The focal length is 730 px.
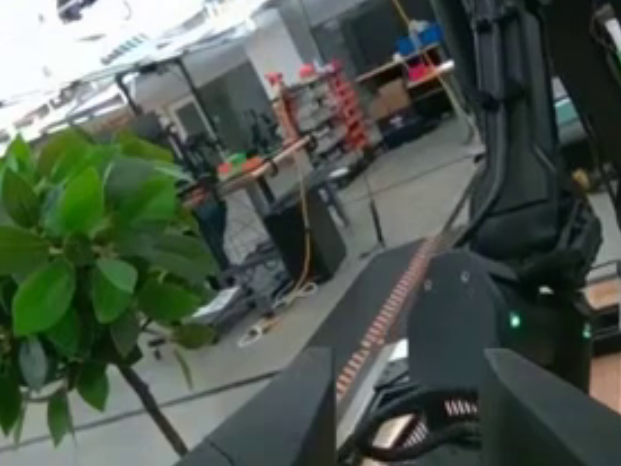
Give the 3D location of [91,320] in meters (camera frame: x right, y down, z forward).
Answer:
(-0.120, 0.048, 0.408)

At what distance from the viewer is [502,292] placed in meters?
0.391

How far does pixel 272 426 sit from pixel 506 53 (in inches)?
17.83

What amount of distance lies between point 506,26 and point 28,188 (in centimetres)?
32.3

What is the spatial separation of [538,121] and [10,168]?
1.055 ft

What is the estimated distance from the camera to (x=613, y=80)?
599 millimetres

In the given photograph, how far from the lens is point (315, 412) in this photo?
8.1 cm

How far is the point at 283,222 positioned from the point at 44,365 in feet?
13.983

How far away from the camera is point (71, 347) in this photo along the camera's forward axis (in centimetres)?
39.7

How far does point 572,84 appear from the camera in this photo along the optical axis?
0.612 meters

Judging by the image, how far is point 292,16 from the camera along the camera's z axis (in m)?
5.435

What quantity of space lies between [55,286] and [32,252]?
0.071 feet

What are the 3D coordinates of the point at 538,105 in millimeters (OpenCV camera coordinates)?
(147, -82, 466)

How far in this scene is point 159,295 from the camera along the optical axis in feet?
1.353

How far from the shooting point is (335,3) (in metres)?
5.421

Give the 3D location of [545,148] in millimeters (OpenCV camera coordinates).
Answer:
(147, -53, 453)

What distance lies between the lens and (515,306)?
392 millimetres

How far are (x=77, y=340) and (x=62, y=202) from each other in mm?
75
